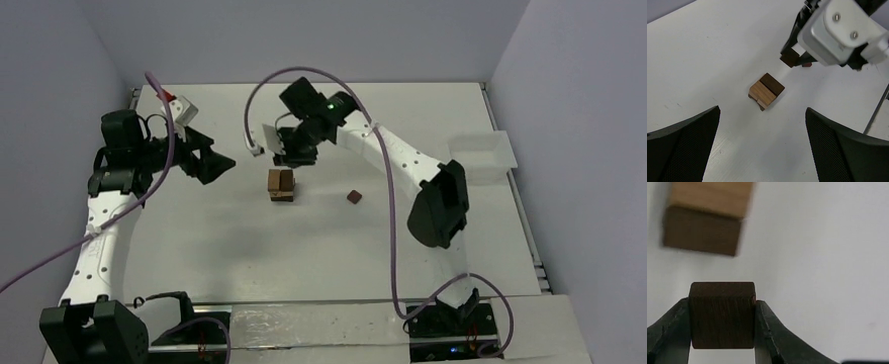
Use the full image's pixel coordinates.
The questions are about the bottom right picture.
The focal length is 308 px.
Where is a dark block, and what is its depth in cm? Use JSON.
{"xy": [722, 318], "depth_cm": 14.5}
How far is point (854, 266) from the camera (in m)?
0.366
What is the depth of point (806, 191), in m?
0.320
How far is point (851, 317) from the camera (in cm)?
38.8
